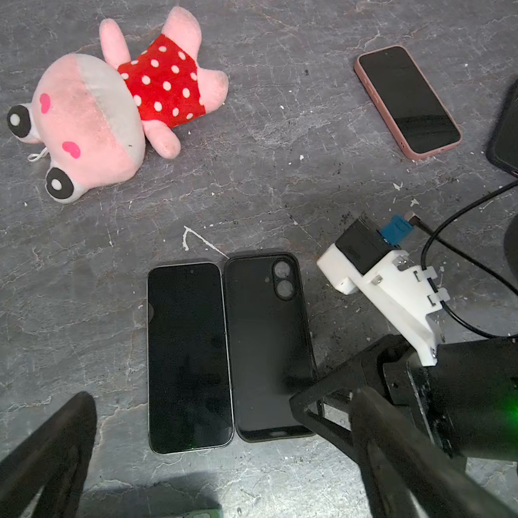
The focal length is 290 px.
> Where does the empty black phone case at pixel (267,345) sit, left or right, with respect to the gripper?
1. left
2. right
2.
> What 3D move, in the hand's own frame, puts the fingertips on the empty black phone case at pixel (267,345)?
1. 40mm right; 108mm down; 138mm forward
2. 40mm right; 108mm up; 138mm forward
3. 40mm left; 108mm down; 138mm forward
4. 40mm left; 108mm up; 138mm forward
1.
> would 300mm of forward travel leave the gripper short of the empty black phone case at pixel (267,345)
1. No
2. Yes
1.
